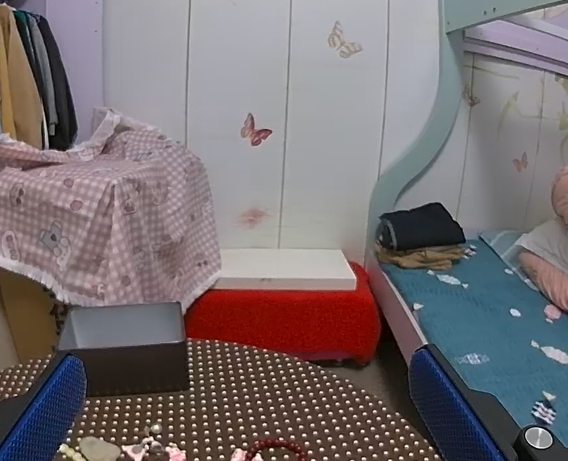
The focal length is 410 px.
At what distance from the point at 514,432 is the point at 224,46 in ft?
5.41

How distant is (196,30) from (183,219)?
78.5 centimetres

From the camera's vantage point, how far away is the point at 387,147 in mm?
1655

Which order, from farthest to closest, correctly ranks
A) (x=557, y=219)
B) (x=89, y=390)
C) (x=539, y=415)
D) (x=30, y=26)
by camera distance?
(x=557, y=219) → (x=30, y=26) → (x=539, y=415) → (x=89, y=390)

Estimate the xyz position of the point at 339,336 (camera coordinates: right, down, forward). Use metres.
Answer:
(0.215, 0.396, 1.500)

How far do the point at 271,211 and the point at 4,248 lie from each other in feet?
3.52

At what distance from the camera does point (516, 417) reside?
729 mm

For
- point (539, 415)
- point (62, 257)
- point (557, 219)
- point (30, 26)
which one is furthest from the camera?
point (557, 219)

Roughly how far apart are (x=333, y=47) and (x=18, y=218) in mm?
1295

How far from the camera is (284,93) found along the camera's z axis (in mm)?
1572

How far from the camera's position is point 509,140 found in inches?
64.70

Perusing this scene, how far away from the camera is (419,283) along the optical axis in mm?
1362

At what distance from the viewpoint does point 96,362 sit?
15.17 inches

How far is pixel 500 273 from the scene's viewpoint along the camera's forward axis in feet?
4.78

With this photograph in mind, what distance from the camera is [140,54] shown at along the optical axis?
147.9 cm

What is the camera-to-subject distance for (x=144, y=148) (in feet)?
4.43

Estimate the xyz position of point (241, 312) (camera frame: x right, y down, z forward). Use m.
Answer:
(-0.151, 0.294, 1.443)

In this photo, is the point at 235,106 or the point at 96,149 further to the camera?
the point at 235,106

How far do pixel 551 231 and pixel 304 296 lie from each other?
3.293 feet

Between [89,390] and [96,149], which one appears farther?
[96,149]

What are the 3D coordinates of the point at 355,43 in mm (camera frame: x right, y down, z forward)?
(303, -756, 1517)

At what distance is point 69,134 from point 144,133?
31.3cm
